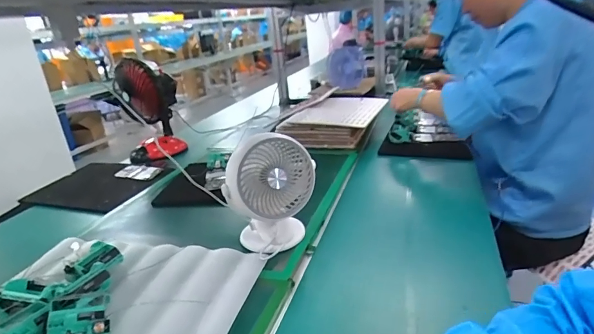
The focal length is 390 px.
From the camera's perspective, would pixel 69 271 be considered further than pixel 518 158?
No

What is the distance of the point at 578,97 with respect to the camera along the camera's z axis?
0.89 meters

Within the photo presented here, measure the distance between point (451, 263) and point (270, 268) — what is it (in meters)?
0.70

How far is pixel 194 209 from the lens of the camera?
91.5 cm

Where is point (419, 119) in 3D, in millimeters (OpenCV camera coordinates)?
(418, -161, 1314)

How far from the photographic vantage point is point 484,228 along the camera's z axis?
1075 mm

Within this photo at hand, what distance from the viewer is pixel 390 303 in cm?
112.0

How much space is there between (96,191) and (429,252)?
36.54 inches

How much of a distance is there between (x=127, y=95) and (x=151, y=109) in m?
0.09

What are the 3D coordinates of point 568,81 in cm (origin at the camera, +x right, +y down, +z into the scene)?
(60.8, -19.1, 86.3)

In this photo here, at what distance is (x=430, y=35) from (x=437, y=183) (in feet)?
6.05

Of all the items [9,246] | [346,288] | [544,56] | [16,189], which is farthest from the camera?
[16,189]

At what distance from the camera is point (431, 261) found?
1116 millimetres

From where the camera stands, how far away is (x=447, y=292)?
1112 mm

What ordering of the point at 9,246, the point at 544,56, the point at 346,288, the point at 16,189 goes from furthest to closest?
1. the point at 16,189
2. the point at 346,288
3. the point at 9,246
4. the point at 544,56

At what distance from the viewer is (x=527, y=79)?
0.84 metres

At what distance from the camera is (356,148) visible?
1.14m

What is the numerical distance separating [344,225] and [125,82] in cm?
80.2

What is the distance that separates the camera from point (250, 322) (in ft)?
1.68

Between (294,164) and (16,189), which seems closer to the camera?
(294,164)

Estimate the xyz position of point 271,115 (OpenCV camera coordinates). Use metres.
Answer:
(-0.114, -0.233, 1.730)

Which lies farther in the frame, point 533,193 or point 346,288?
point 346,288

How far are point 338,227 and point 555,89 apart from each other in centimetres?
62.3
